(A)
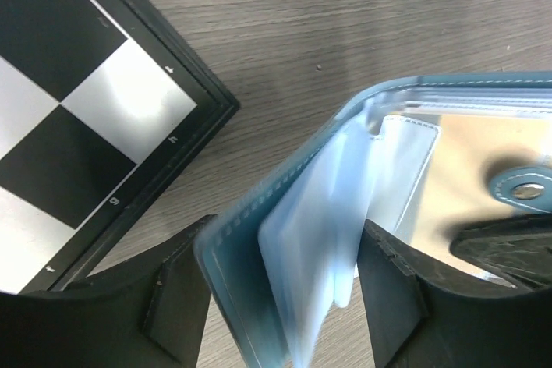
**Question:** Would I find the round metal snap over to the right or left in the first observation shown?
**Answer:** Right

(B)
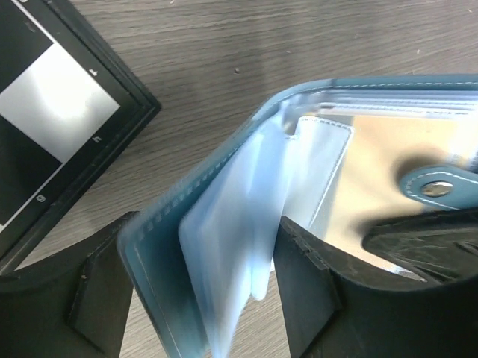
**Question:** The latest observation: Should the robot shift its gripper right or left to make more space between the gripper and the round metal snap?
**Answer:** Left

